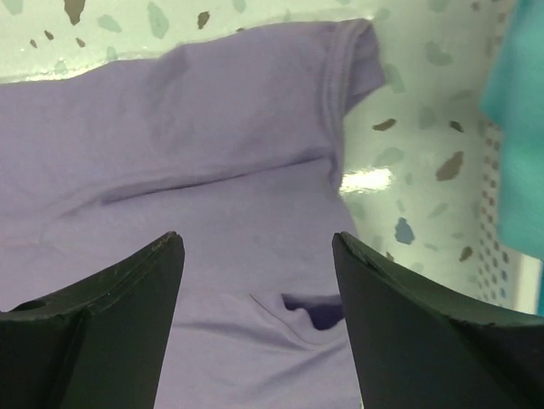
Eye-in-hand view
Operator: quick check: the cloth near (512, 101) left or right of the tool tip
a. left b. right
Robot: b
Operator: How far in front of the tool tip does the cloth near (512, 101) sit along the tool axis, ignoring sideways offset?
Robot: 1.4 centimetres.
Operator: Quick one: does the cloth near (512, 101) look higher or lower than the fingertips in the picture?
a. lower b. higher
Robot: b
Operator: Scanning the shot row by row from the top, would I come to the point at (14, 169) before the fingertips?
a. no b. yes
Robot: b
